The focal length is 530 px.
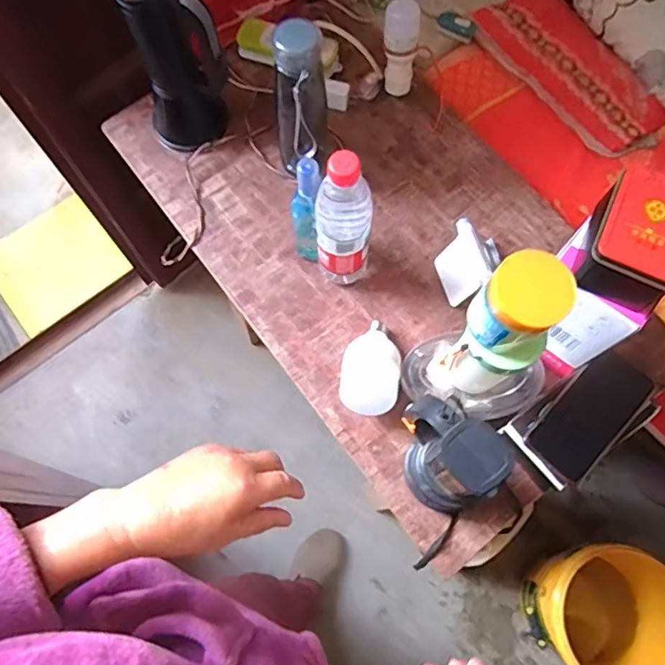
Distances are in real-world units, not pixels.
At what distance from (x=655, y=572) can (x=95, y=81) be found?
1.304 meters

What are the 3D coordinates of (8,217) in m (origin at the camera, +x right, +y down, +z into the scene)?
(-0.905, -0.321, 1.496)

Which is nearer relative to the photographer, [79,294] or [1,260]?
[1,260]

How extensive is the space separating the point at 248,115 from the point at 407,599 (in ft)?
3.459

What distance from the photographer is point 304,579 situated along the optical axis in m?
1.128

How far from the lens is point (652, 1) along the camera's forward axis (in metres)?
0.856

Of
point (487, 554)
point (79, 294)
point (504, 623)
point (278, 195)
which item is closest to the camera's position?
point (278, 195)

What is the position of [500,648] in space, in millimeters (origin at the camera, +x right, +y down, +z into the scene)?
(373, 703, 1160)

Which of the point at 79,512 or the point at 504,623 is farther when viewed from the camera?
the point at 504,623

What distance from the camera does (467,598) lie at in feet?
3.918

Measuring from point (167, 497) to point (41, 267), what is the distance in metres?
1.474

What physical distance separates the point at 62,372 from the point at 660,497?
58.39 inches

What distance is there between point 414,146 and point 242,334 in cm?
74.4

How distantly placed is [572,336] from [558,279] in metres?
0.208

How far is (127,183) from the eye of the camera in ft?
3.394

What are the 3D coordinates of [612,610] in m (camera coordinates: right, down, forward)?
(0.601, 0.596, 1.118)

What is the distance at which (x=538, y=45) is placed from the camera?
88.5 centimetres

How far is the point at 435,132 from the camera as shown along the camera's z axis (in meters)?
0.785

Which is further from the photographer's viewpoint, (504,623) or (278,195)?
(504,623)

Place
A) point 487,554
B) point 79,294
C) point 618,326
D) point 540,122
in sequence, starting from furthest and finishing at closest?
point 79,294 → point 487,554 → point 540,122 → point 618,326

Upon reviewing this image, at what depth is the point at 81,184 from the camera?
3.290 feet

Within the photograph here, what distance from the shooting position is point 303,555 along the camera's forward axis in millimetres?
1184

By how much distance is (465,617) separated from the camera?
1183mm
